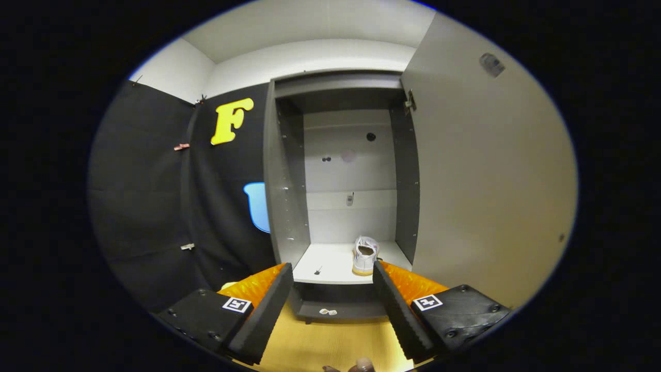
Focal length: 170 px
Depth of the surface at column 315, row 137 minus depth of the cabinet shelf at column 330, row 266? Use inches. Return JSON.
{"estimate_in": 6.0}
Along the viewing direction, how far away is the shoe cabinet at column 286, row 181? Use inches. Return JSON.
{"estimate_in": 17.6}
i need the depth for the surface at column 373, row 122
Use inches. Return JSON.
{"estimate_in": 23.2}
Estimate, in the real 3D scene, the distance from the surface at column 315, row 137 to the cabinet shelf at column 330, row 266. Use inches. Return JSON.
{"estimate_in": 20.7}
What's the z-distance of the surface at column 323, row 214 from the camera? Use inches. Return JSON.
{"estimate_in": 25.9}
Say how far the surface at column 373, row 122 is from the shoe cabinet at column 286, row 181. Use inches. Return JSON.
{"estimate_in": 16.3}
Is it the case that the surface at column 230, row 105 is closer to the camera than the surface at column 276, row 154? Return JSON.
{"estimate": false}
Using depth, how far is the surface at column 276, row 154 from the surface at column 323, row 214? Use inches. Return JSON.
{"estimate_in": 14.1}
